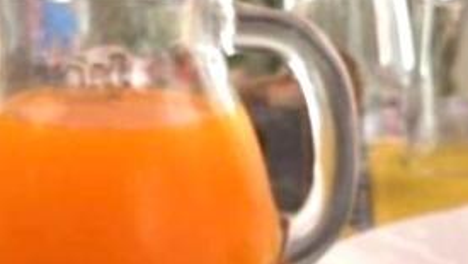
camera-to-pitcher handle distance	87.2 centimetres.
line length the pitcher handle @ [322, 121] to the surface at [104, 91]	8.8 centimetres.
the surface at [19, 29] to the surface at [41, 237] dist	7.6 centimetres.
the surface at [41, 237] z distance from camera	80.5 centimetres.
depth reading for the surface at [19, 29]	81.6 centimetres.
